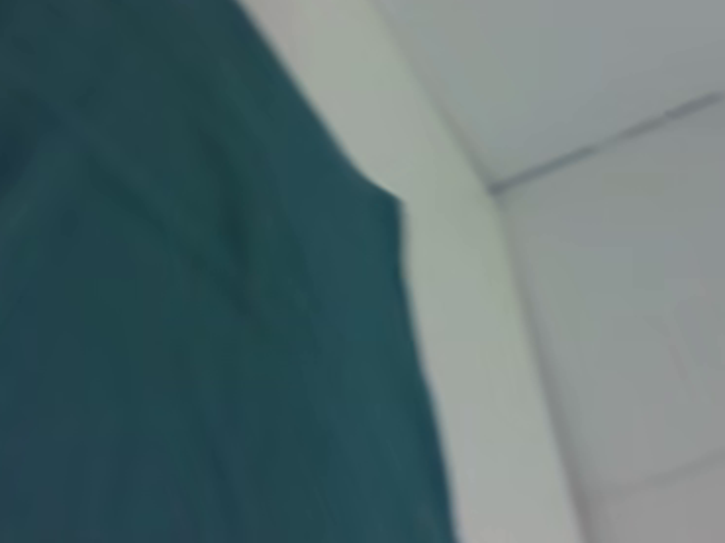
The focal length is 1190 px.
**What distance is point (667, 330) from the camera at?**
Roughly 1126 mm.

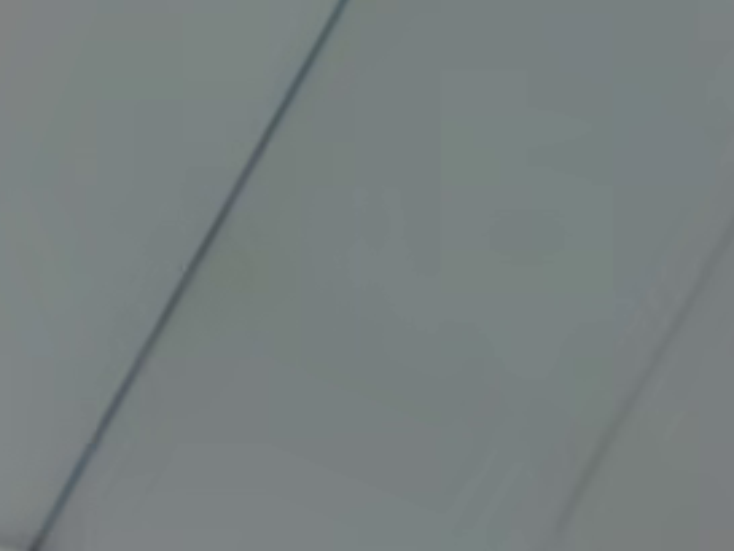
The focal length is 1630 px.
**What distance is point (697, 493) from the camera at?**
Roughly 983 mm.

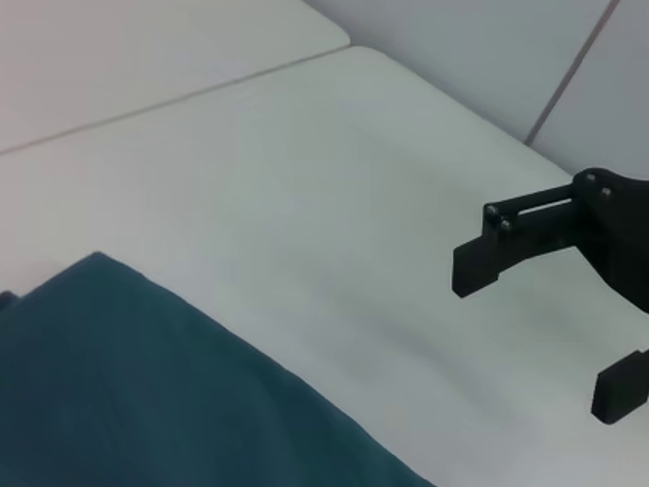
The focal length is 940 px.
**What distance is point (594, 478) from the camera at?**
Roughly 485 mm.

